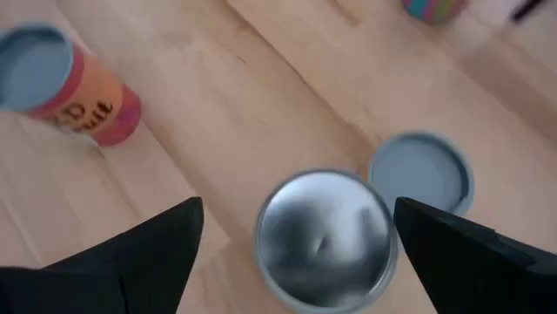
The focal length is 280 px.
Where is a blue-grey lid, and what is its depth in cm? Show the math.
Location: (419, 172)
Edges: (369, 167), (473, 176)
Apparent size = √((473 − 369)² + (176 − 167)²) = 104 px
Real size ≈ 6.4 cm
Depth = focal length × real size ÷ apparent size = 280 × 6.4 ÷ 104 = 17.2 cm
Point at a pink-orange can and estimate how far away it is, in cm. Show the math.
Location: (52, 83)
Edges: (53, 125), (81, 46)
Apparent size = √((81 − 53)² + (125 − 46)²) = 84 px
Real size ≈ 5.9 cm
Depth = focal length × real size ÷ apparent size = 280 × 5.9 ÷ 84 = 19.7 cm
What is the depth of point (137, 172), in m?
0.250
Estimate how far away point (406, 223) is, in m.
0.099
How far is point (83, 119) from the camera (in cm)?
21.1
